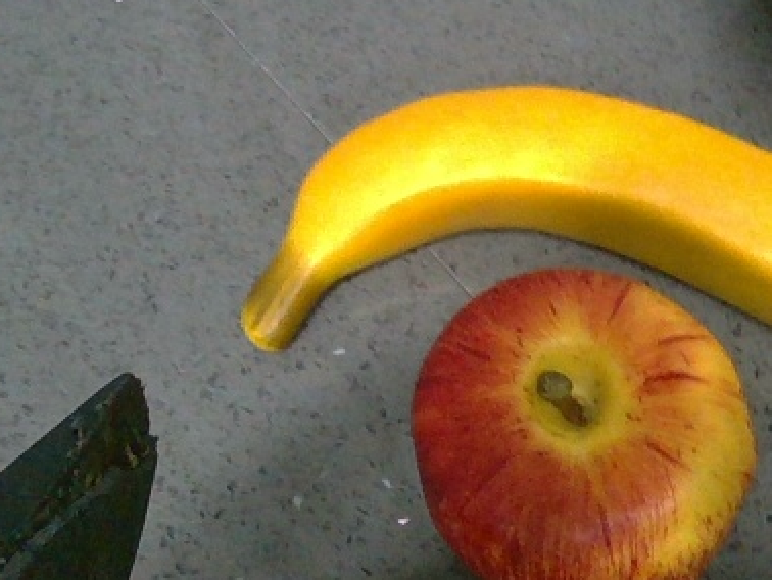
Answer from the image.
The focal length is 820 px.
Tool tip moves 43 mm along its heading. Still short of the red apple located at x=583, y=442 afterwards? (yes/no)
Answer: no
Which way to the red apple located at x=583, y=442 from the tool tip, left or right? Reply in plain English.
Answer: Right, no doubt.
Looking at the wrist feed, should the fingers be moved up or down to point at the red apple located at x=583, y=442? Reply in plain English.
Answer: Needs to go down.
